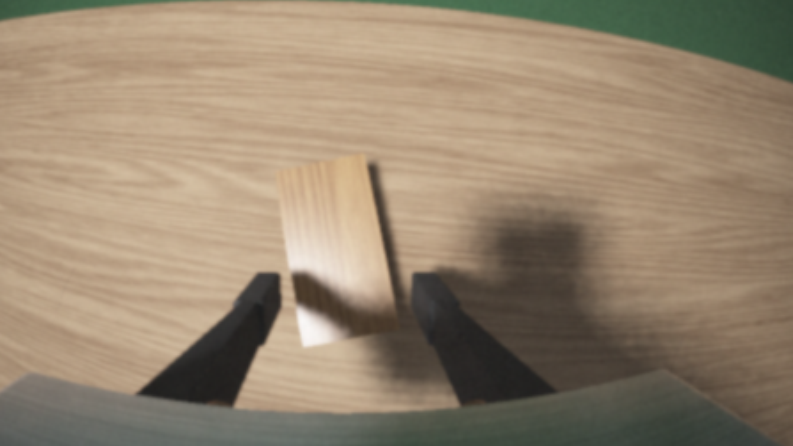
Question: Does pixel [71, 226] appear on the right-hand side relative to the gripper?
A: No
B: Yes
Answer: A: No

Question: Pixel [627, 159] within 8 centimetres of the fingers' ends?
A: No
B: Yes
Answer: A: No

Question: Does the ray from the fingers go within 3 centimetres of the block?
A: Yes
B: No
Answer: A: Yes

